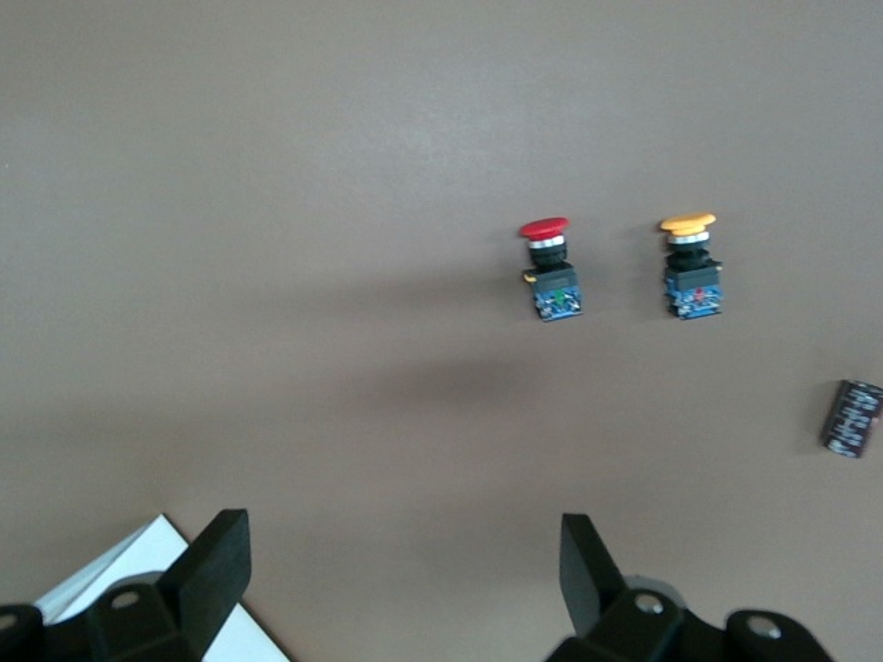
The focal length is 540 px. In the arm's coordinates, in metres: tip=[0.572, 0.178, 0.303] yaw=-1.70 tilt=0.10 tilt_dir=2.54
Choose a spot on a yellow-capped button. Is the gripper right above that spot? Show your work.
Yellow-capped button: pixel (689, 262)
Spot straight below the gripper: (444, 330)
Error right in the image ≈ 0.194 m
Error up in the image ≈ 0.058 m
Image right, in the arm's axes = (cos(yaw), sin(yaw)) = (cos(-1.70), sin(-1.70)) = (-0.129, -0.992)
Image up, in the arm's axes = (-sin(yaw), cos(yaw)) = (0.992, -0.129)
Move = error right × image right + error up × image up = 0.194 × (-0.129, -0.992) + 0.058 × (0.992, -0.129) = (0.033, -0.200) m
Goal = tip + move = (0.572, 0.178) + (0.033, -0.200) = (0.605, -0.022) m
Length of the move = √(0.033² + (-0.200)²) = 0.203 m
Lined up (within 0.02 m)? 0.203 ≥ 0.02, so no
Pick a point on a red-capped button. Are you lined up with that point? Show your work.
Red-capped button: pixel (551, 266)
Spot straight below the gripper: (444, 330)
Error right in the image ≈ 0.087 m
Error up in the image ≈ 0.056 m
Image right, in the arm's axes = (cos(yaw), sin(yaw)) = (cos(-1.70), sin(-1.70)) = (-0.129, -0.992)
Image up, in the arm's axes = (-sin(yaw), cos(yaw)) = (0.992, -0.129)
Move = error right × image right + error up × image up = 0.087 × (-0.129, -0.992) + 0.056 × (0.992, -0.129) = (0.044, -0.094) m
Goal = tip + move = (0.572, 0.178) + (0.044, -0.094) = (0.616, 0.084) m
Length of the move = √(0.044² + (-0.094)²) = 0.104 m
Lined up (within 0.02 m)? 0.104 ≥ 0.02, so no
